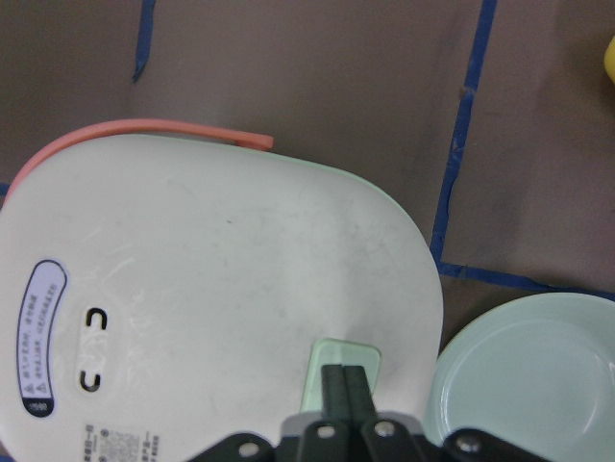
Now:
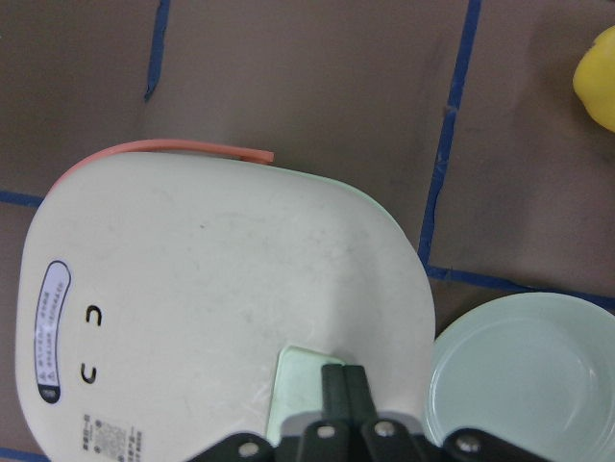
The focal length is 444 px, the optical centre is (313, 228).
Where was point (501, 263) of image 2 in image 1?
[520, 259]
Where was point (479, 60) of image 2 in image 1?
[499, 36]
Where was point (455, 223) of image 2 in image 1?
[470, 216]
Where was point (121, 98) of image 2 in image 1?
[107, 79]
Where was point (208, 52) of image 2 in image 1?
[201, 27]
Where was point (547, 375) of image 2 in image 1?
[567, 380]
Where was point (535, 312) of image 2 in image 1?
[557, 313]
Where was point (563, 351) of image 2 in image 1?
[586, 355]
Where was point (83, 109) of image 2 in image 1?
[65, 90]
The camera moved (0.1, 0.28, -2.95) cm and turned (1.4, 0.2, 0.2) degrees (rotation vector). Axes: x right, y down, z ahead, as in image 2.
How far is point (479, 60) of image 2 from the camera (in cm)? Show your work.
Same point in image 1: (499, 36)
Lens distortion: small
Corrected for the turn = (499, 36) rotated by (-1.4, -0.2, -0.2) degrees = (495, 48)
Disparity in x = 495 - 479 = 16 px
Pixels from centre = 495 - 313 = 182 px
Depth = (focal length · move right - pixels from centre · move ahead) / disparity = (444 · 0.1 - 182 · (-2.95)) / 16 = (44.4 - (-536.9)) / 16 = 581.3 / 16 = 36.3 cm
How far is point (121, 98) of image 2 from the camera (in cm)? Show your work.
Same point in image 1: (107, 79)
Lens distortion: small
Corrected for the turn = (107, 79) rotated by (-1.4, -0.2, -0.2) degrees = (106, 91)
Disparity in x = 106 - 121 = -15 px
Pixels from centre = 106 - 313 = -207 px
Depth = (focal length · move right - pixels from centre · move ahead) / disparity = (444 · 0.1 - (-207) · (-2.95)) / (-15) = (44.4 - 610.65) / (-15) = -566.25 / (-15) = 37.8 cm
